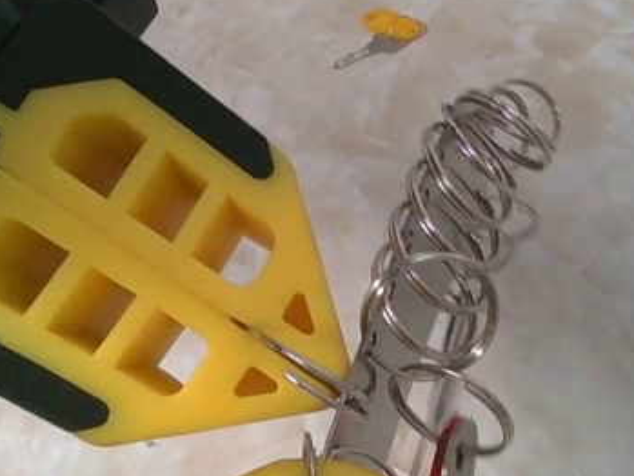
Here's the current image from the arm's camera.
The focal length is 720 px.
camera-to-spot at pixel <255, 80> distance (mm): 490
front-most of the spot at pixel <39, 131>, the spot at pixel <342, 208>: spot at pixel <39, 131>
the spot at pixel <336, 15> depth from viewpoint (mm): 515
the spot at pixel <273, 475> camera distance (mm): 85
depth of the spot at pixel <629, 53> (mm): 424
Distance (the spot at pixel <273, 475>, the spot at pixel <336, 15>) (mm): 470
